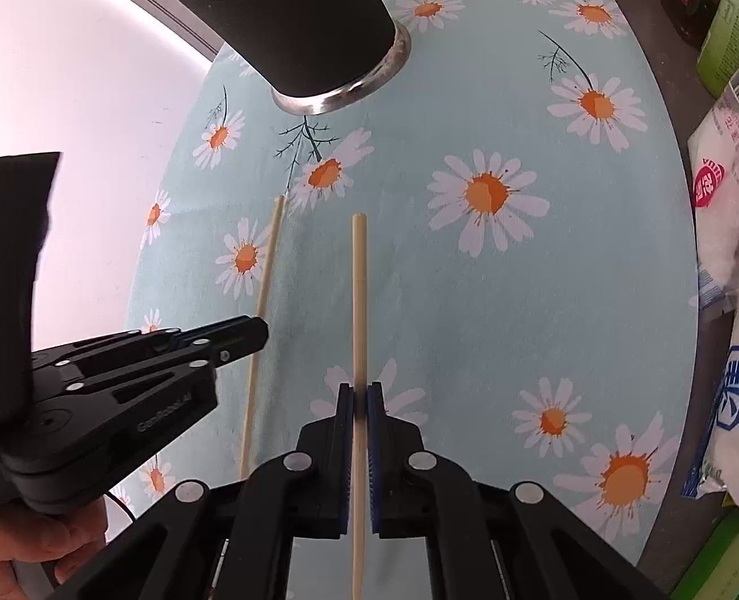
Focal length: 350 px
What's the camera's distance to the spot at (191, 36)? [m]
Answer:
Approximately 1.059 m
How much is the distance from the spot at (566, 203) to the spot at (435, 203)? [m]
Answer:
Approximately 0.070 m
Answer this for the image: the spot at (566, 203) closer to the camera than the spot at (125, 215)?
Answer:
Yep
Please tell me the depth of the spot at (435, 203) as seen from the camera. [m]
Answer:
Approximately 0.176 m
